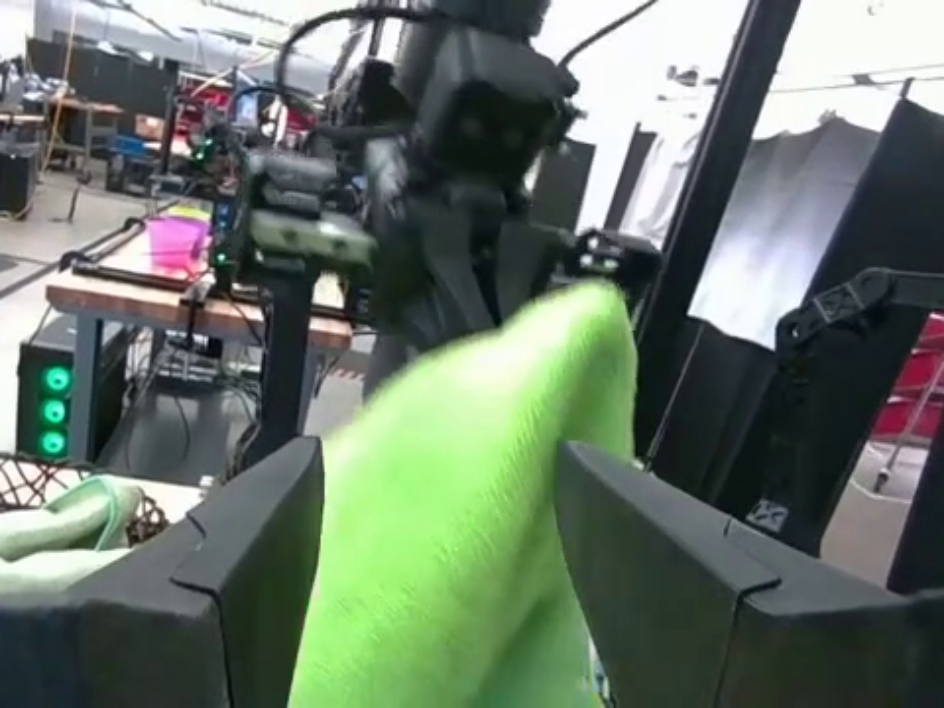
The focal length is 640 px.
Query: Where does the green towel @ x=494, y=404 sit laterally compared with the fingertips in m? Round it.
Result: right by 0.02
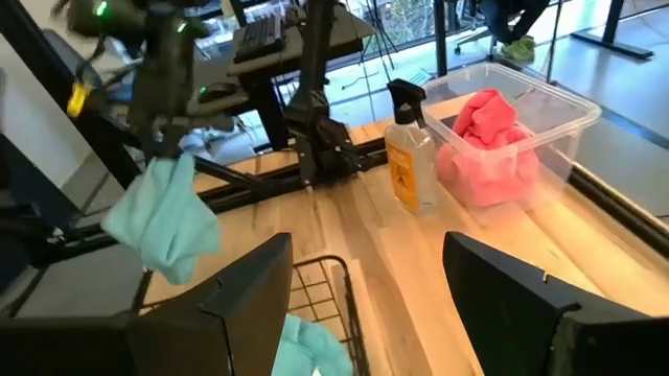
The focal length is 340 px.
Query: Where does the small bottle sit laterally compared with the fingertips in m? Round it.
Result: right by 0.09
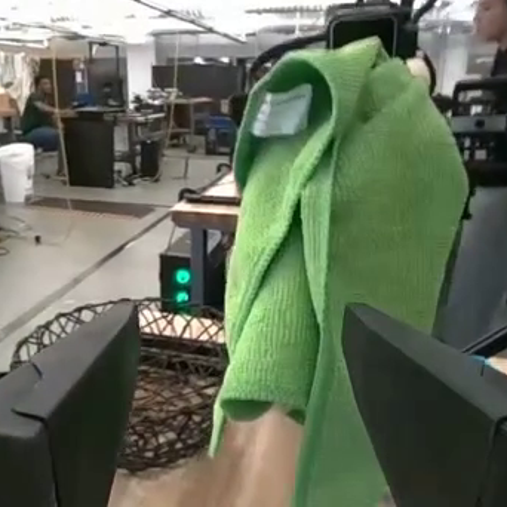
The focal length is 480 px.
Query: Where does the green towel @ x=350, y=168 sit laterally compared with the fingertips in m? Round it.
Result: right by 0.04
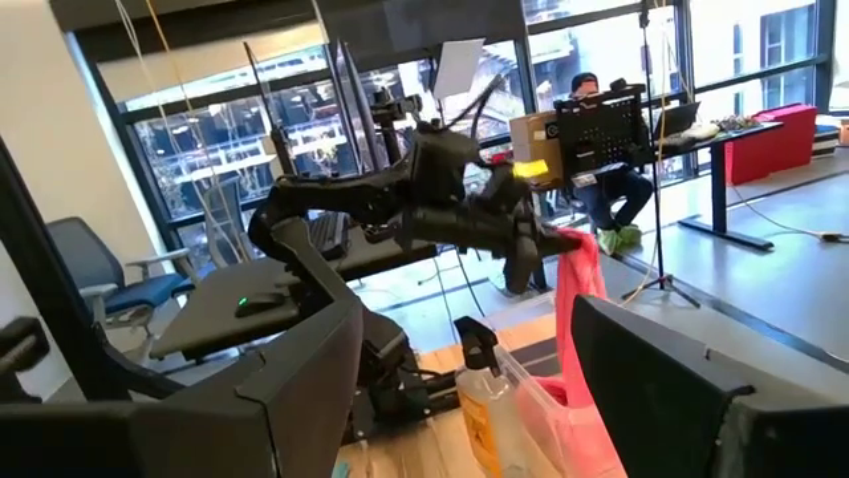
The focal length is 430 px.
Query: Where does the spray bottle sit laterally compared with the fingertips in m? Round it.
Result: right by 0.05
